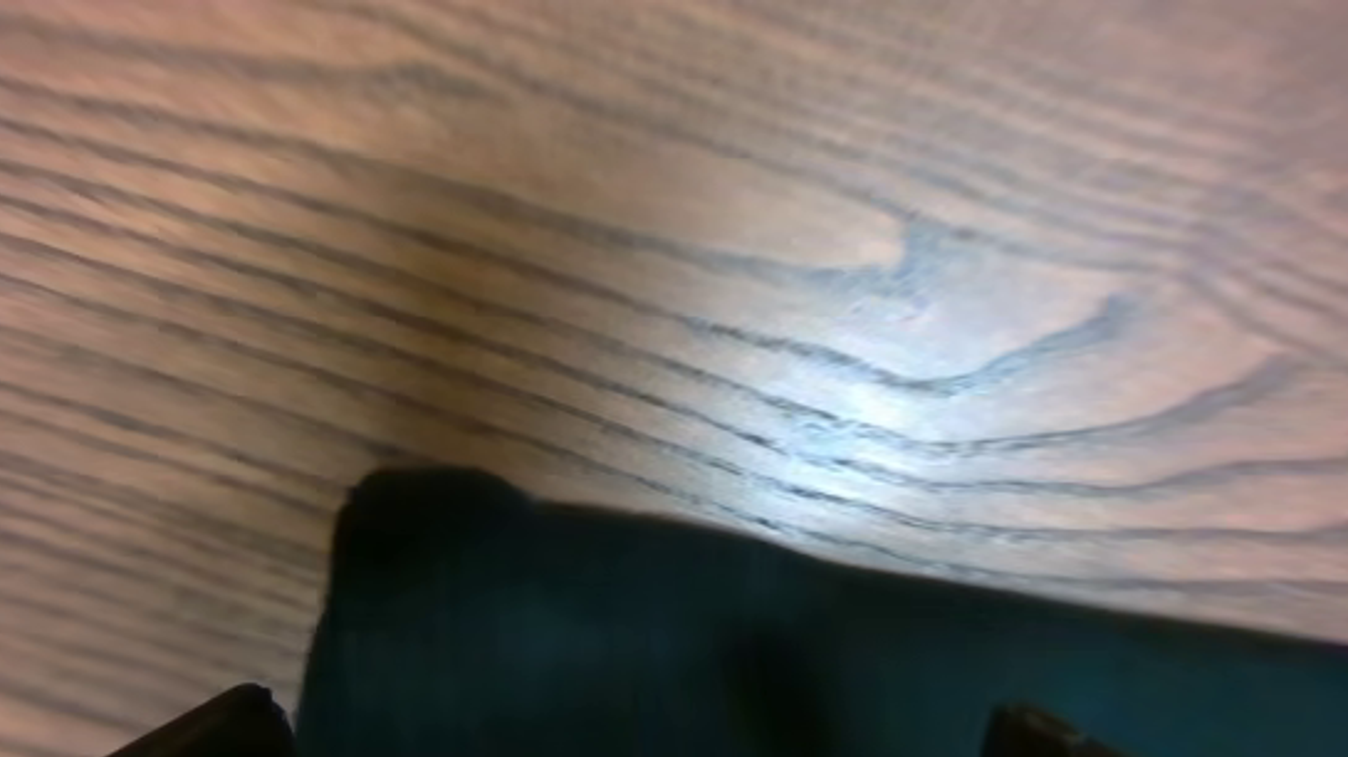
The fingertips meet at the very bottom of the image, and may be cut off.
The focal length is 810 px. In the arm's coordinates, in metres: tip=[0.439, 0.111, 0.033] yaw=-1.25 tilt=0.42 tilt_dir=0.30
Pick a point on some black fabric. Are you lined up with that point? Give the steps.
Black fabric: at (636, 703)
Spot straight below the gripper: (627, 639)
Gap right in the picture: about 0.002 m
Gap up in the picture: about -0.011 m
Picture right, in the arm's axes = (cos(yaw), sin(yaw)) = (cos(-1.25), sin(-1.25)) = (0.315, -0.949)
Picture up, in the arm's axes = (-sin(yaw), cos(yaw)) = (0.949, 0.315)
Move = gap right * picture right + gap up * picture up = 0.002 * (0.315, -0.949) + (-0.011) * (0.949, 0.315) = (-0.010, -0.005) m
Target = tip + move = (0.439, 0.111) + (-0.010, -0.005) = (0.429, 0.106) m
Length of the move = sqrt((-0.010)^2 + (-0.005)^2) = 0.011 m
Lined up (within 0.02 m)? 0.011 < 0.02, so yes
